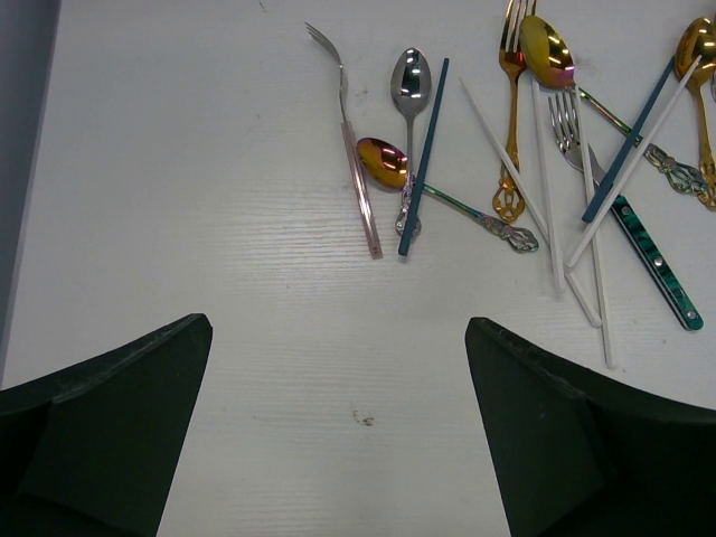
Prompt: How far left or right of the fingertips is the silver spoon near 411,81? Tell me briefly.
Response: Probably 2.0 inches to the right.

Prompt: Is the gold spoon near 697,41 inside 9 inches of the manipulator's finger tips? (Y/N)
Response: N

Prompt: Distance between end-effector fingertips and the silver fork near 349,139? Tell me briefly.
Response: My estimate: 9.8 inches.

Prompt: How far forward of the tool tip is the silver spoon near 411,81, along the tool axis? Answer in a sentence.
Response: That'd be 10.7 inches.

